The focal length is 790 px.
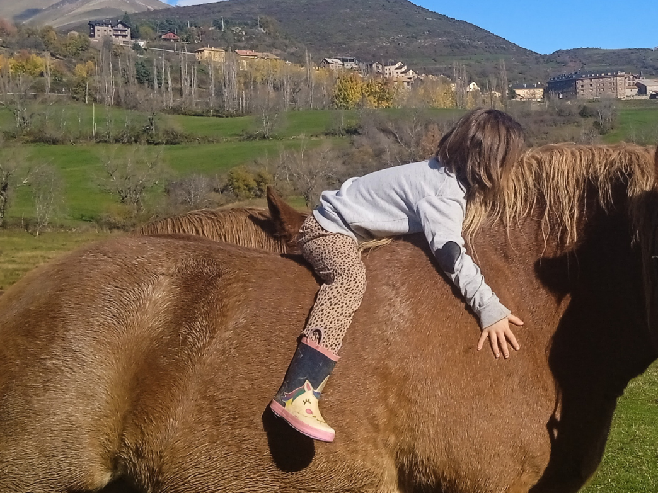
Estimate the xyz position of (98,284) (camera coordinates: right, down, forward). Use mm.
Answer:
(-956, 158, 3378)

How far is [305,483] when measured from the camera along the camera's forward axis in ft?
9.92

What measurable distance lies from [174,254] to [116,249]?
10.1 inches

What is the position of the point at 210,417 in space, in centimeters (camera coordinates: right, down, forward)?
(-46, 67, 312)

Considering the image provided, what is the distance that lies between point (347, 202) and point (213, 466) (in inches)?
48.3

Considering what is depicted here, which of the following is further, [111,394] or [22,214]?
[22,214]

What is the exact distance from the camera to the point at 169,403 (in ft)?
10.4

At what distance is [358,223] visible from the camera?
3409mm

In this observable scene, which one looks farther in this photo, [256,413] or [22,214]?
[22,214]

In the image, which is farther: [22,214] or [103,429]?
[22,214]

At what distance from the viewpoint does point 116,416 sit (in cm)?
323

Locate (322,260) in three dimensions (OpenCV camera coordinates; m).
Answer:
(-0.03, 0.06, 3.28)

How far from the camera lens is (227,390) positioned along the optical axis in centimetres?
312

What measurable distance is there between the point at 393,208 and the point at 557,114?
70711mm

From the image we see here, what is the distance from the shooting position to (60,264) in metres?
3.59

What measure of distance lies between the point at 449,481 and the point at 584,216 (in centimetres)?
120

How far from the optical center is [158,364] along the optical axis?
10.6 ft

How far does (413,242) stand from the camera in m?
3.38

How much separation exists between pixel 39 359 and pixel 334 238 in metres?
1.28

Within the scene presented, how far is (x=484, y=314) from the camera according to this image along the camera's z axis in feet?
9.73

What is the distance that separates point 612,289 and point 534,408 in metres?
0.59
